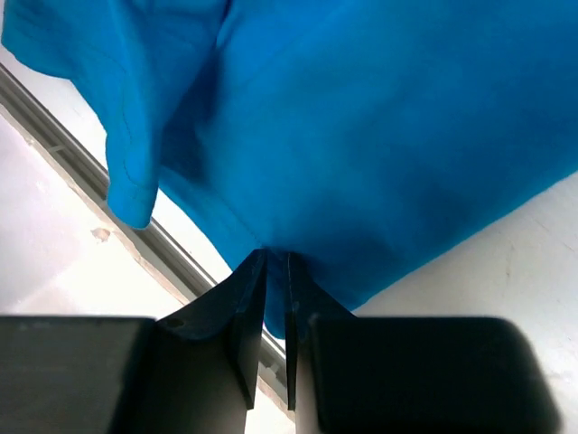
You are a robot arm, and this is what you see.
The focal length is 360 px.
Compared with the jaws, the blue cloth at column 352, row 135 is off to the right.
